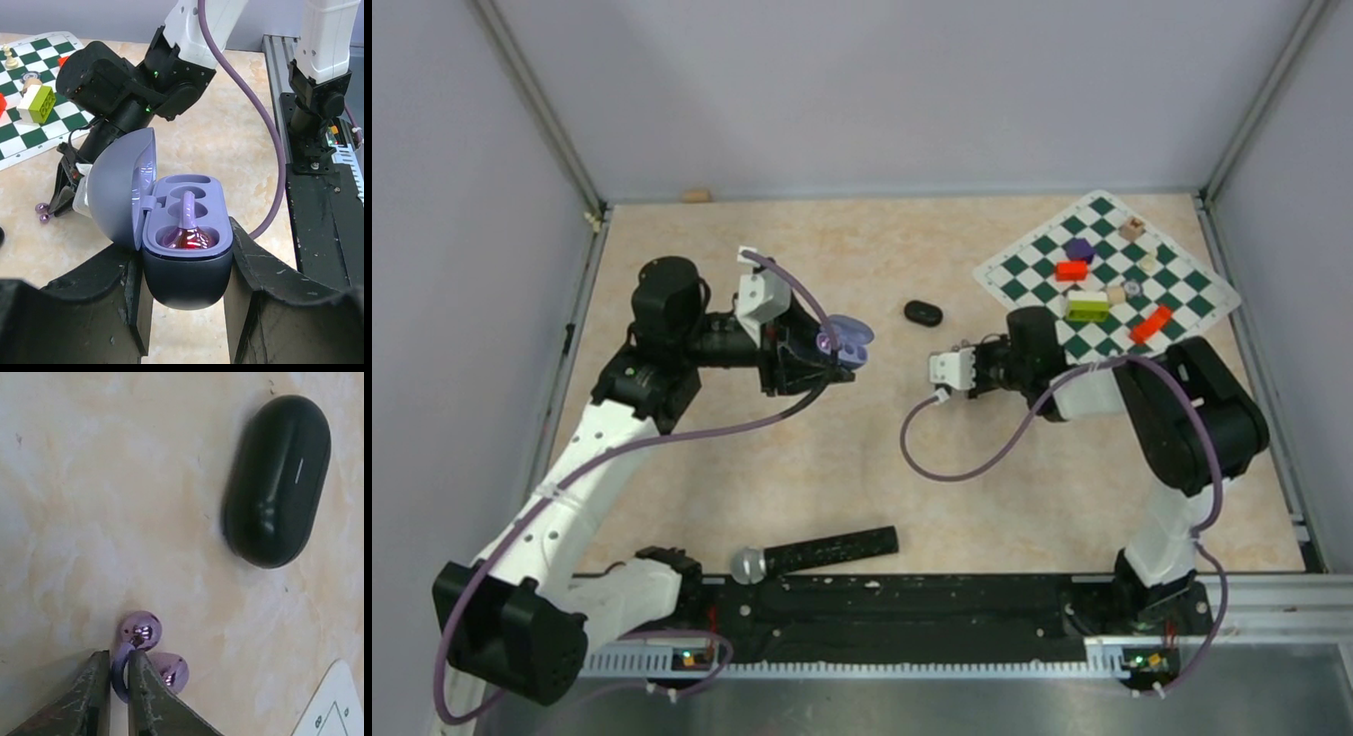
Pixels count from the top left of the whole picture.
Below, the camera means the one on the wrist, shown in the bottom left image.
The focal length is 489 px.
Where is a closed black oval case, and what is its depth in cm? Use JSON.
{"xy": [276, 480], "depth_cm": 17.4}
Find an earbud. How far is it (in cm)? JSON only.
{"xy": [140, 629], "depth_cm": 15.4}
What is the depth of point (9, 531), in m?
0.127
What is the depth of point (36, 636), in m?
0.136
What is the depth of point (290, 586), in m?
0.227
